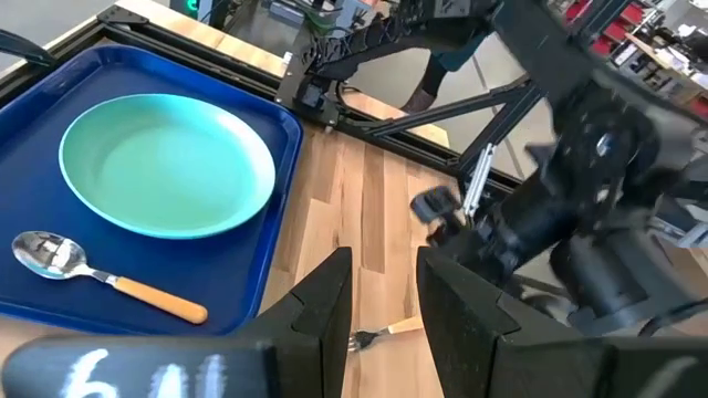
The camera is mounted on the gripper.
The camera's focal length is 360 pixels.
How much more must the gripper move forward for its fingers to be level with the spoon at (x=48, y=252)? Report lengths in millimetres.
Approx. 220 millimetres
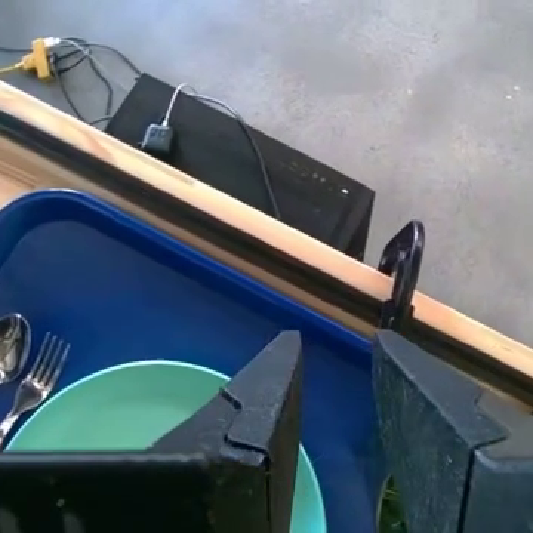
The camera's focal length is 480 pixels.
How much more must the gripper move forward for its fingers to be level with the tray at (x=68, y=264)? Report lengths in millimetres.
Approx. 292 millimetres
